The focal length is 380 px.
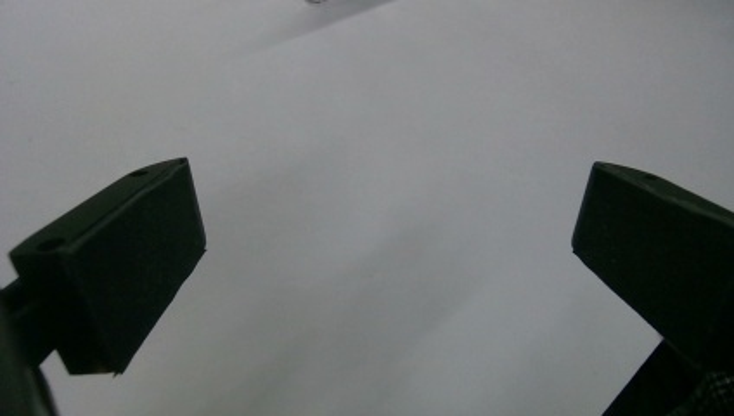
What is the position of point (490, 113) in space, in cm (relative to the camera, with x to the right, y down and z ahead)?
(7.9, -6.1, 24.0)

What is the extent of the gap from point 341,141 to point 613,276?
161mm

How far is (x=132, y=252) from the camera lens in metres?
0.065

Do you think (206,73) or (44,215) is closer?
(44,215)

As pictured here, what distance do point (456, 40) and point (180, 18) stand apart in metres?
0.198

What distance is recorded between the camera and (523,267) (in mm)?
184

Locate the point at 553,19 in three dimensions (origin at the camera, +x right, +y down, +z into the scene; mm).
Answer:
(153, -155, 307)

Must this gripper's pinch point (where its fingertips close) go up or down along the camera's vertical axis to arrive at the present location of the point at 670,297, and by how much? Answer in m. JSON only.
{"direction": "down", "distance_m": 0.020}

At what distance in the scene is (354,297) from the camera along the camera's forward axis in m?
0.169

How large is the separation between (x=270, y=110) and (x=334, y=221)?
0.085m

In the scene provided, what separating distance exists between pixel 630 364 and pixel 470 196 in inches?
4.11

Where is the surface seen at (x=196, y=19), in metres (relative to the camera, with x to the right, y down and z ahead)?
(-0.120, -0.132, 0.262)

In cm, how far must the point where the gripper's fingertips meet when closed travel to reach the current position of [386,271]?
7.7

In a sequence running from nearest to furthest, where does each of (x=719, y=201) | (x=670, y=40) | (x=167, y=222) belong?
(x=167, y=222)
(x=719, y=201)
(x=670, y=40)

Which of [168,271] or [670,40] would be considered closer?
[168,271]

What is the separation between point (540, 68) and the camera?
270 mm

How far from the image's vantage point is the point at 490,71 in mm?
262

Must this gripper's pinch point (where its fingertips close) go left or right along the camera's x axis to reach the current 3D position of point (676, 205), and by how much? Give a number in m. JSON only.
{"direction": "right", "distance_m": 0.049}

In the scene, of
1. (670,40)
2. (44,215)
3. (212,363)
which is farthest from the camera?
(670,40)

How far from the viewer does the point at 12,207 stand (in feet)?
0.567

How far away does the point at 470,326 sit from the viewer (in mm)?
166

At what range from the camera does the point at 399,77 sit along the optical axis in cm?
25.0

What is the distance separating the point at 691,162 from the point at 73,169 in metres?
0.354

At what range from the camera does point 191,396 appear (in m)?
0.143

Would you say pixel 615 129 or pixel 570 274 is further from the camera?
pixel 615 129

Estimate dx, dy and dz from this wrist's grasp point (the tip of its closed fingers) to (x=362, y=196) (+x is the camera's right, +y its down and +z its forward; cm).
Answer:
(-0.7, -0.1, 9.0)

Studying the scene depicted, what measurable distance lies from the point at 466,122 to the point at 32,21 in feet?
0.947
